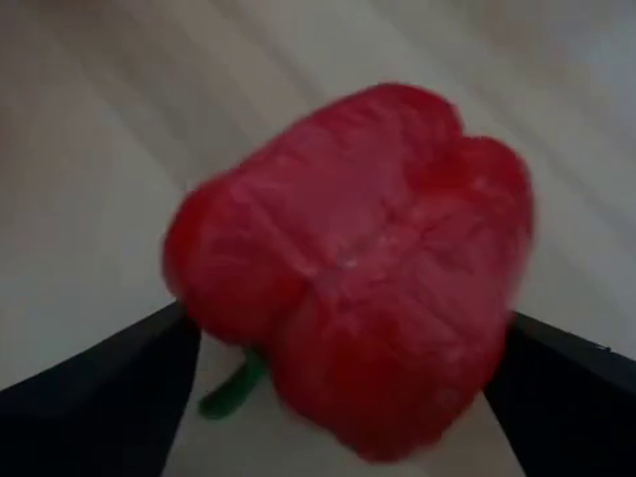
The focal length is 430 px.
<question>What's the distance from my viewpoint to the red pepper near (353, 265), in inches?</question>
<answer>3.0 in.</answer>
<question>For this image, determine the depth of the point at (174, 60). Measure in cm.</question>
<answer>13.6 cm.</answer>
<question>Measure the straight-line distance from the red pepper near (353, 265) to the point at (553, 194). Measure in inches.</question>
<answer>3.5 in.</answer>
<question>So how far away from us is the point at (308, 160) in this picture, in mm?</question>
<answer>81 mm.</answer>
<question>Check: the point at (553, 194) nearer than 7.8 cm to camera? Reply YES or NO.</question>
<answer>NO.</answer>
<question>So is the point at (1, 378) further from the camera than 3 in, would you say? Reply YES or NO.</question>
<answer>YES.</answer>
